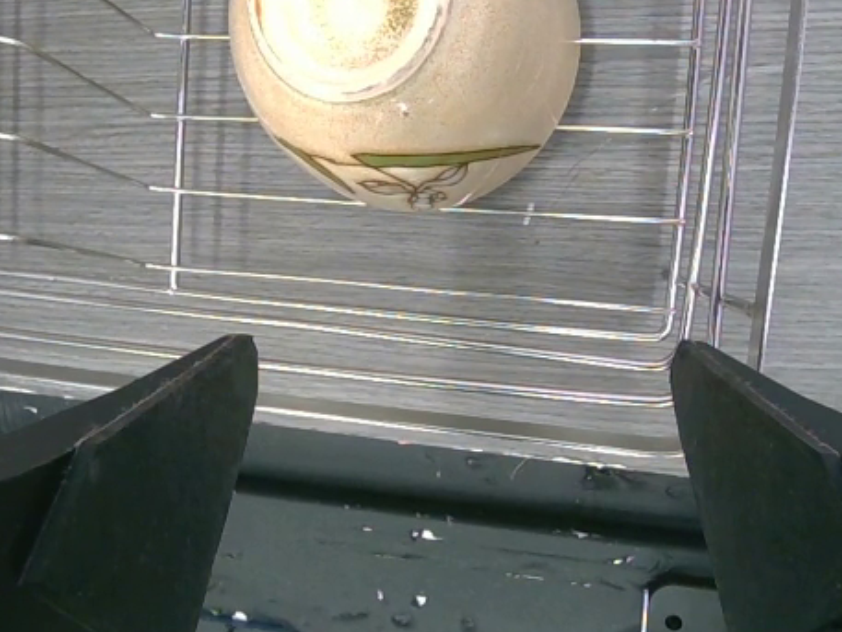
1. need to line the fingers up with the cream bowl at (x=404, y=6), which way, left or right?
left
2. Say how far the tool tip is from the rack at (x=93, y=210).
approximately 0.249m
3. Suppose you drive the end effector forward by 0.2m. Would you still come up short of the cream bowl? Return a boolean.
false
